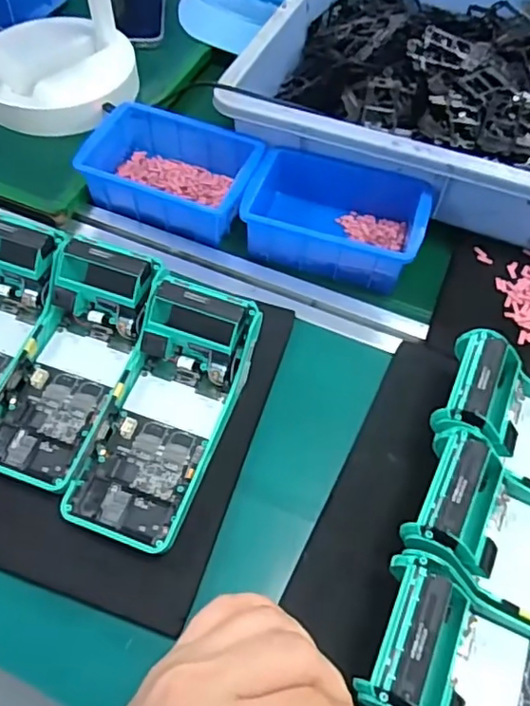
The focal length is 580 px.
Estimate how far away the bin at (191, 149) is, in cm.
52.9
